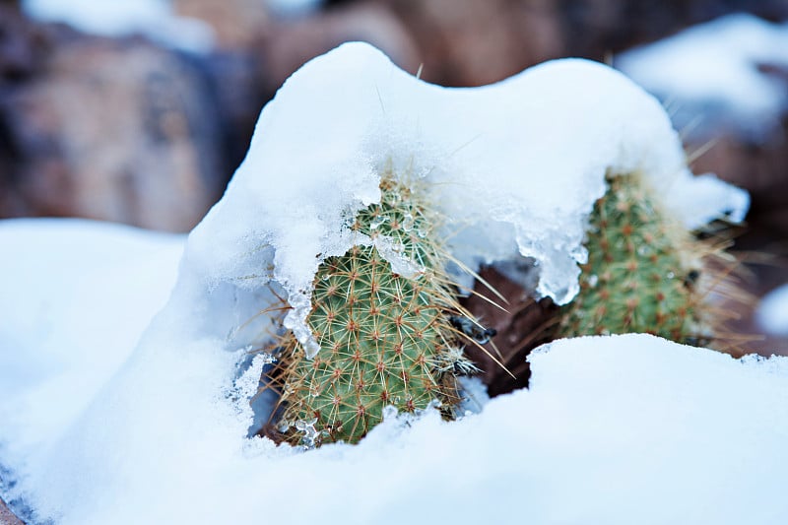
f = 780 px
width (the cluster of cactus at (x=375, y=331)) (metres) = 0.060
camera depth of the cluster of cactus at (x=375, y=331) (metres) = 0.267
